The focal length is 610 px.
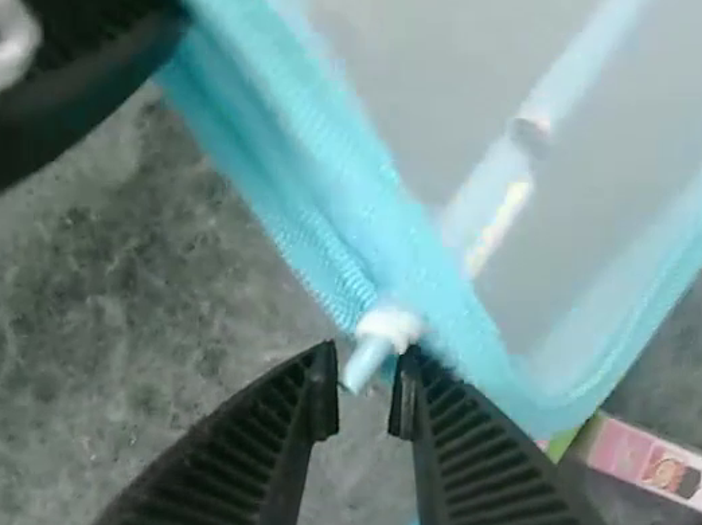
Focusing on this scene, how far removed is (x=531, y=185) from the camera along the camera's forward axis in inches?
7.89

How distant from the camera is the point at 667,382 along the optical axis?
0.648ft

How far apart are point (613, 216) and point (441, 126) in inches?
2.57

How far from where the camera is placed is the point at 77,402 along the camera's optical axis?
0.179 m

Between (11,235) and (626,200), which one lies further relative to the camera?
(626,200)

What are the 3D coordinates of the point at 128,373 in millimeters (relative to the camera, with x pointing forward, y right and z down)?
(180, -64, 32)

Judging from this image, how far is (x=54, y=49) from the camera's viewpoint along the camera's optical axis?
0.288 feet

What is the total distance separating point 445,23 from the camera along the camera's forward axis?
196 millimetres

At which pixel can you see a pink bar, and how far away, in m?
(660, 467), 0.183 m

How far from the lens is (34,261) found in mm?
178

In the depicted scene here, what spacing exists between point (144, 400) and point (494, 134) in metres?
0.137

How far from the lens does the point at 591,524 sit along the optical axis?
0.082 metres

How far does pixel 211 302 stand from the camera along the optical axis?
18.2cm

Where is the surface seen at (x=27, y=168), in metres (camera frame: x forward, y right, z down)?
(0.092, -0.047, -0.014)

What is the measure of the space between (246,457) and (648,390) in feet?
0.497

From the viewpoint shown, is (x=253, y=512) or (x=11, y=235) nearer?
(x=253, y=512)

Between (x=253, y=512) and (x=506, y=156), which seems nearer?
(x=253, y=512)

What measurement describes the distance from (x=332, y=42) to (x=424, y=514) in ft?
0.474
